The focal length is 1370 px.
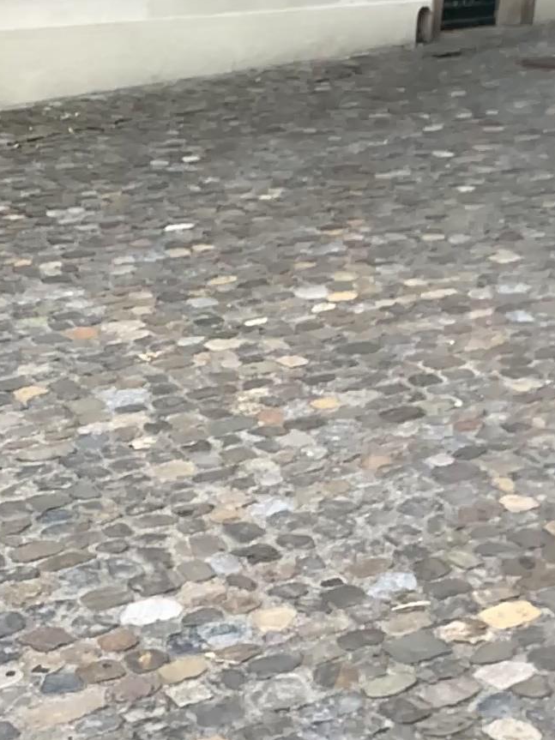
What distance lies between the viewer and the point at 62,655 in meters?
2.68

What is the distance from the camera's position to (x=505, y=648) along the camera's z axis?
2763 mm

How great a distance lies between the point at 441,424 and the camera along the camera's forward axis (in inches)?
152

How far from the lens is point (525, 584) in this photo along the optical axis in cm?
301

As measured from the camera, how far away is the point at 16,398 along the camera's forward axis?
392cm

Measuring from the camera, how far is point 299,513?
3303mm

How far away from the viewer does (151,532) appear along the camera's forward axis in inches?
125

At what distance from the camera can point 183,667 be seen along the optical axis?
2657mm

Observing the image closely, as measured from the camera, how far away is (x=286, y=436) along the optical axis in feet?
12.3
